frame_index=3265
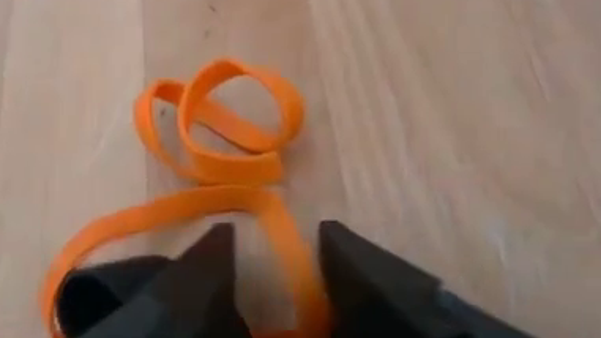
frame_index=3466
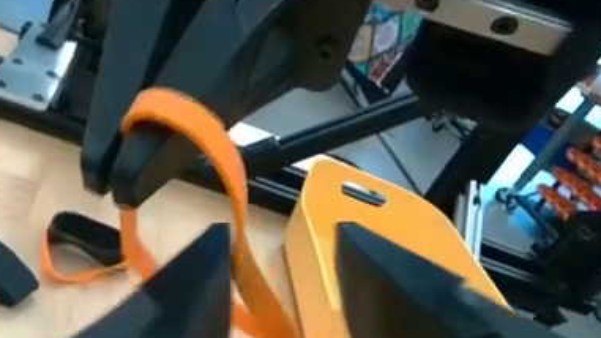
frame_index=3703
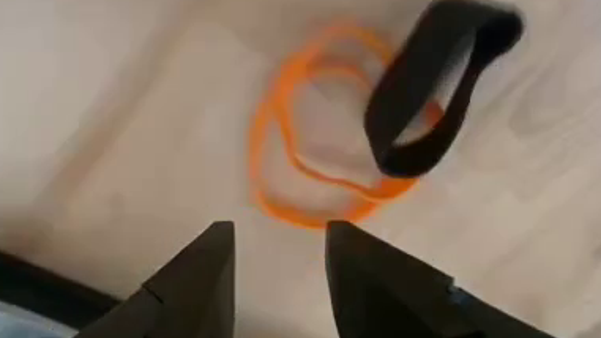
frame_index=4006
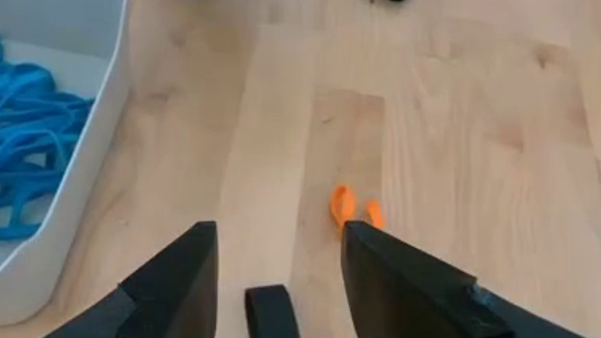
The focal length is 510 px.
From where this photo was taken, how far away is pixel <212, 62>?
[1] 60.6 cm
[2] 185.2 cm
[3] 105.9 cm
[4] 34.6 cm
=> [4] 34.6 cm
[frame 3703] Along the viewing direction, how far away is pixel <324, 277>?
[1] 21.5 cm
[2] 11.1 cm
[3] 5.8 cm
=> [1] 21.5 cm
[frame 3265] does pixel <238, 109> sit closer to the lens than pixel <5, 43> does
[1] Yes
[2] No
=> [1] Yes
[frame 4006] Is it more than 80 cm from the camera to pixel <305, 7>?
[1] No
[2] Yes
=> [1] No
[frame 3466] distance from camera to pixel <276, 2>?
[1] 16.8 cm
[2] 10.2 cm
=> [2] 10.2 cm
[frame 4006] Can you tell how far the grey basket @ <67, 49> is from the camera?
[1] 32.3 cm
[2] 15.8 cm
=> [1] 32.3 cm
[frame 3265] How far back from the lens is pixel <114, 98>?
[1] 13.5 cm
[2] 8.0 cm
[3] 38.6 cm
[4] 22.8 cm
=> [1] 13.5 cm
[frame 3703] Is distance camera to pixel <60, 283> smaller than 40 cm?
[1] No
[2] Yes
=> [2] Yes
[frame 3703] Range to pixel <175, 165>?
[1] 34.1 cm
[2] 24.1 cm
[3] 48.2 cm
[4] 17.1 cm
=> [4] 17.1 cm
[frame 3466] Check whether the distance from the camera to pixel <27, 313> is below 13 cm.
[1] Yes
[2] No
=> [2] No
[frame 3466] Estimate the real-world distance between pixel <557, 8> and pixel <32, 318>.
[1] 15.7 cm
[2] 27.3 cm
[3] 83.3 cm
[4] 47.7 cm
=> [2] 27.3 cm
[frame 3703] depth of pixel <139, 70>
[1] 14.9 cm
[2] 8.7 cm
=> [1] 14.9 cm
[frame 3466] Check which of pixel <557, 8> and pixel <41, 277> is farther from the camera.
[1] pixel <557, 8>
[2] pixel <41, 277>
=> [2] pixel <41, 277>
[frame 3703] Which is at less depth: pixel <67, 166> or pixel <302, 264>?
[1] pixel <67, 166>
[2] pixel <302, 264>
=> [1] pixel <67, 166>
